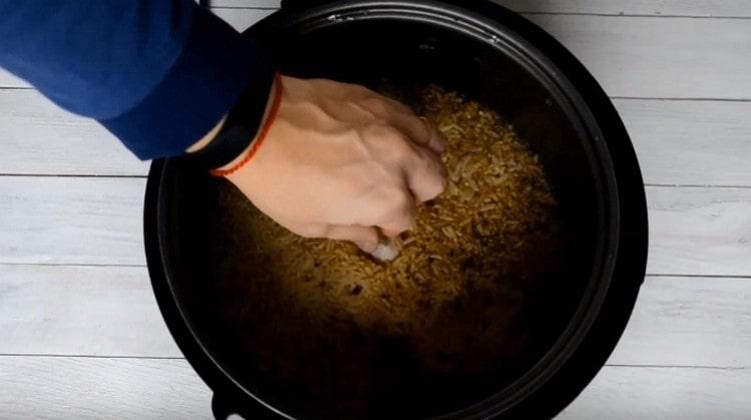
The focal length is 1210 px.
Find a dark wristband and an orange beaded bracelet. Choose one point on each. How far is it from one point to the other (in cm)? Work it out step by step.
Dark wristband: pixel (239, 120), depth ≈ 63.7 cm
Orange beaded bracelet: pixel (260, 132), depth ≈ 65.8 cm
Offset in the image plane ≈ 1.0 cm
Depth offset = 65.8 - 63.7 = 2.1 cm
Distance = √(offset in the image plane² + depth offset²) = √(1.0² + 2.1²) = 2.3 cm
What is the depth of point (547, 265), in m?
0.848
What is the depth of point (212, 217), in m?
0.852
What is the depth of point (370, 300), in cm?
84.8
